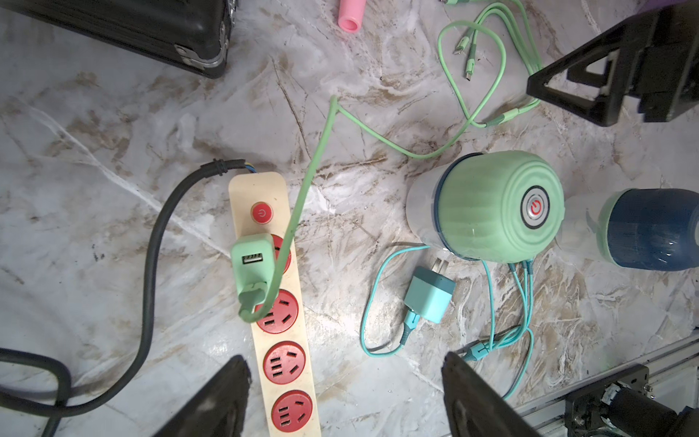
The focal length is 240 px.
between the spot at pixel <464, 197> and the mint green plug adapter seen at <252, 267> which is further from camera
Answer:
the spot at pixel <464, 197>
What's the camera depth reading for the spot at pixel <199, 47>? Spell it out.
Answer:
one hundred sixty-four millimetres
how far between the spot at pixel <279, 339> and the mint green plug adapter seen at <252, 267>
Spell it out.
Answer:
eighty-eight millimetres
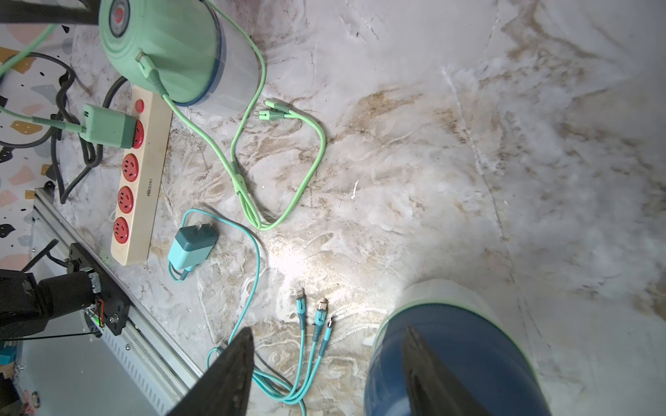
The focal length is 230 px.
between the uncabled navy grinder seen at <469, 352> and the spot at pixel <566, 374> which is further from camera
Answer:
the spot at pixel <566, 374>
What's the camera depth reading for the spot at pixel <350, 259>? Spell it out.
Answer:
two hundred twenty-nine millimetres
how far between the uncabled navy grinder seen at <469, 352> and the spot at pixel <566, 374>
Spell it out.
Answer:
one hundred thirty-four millimetres
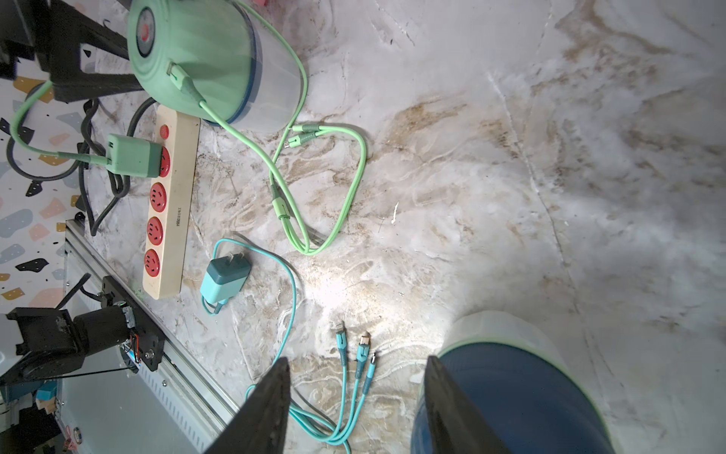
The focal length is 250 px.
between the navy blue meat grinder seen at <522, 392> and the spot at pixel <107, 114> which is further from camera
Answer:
the spot at pixel <107, 114>
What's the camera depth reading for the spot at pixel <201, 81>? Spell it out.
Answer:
one hundred seventy-nine millimetres
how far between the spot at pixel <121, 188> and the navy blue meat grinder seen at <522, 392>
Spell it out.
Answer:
five hundred eighty-six millimetres
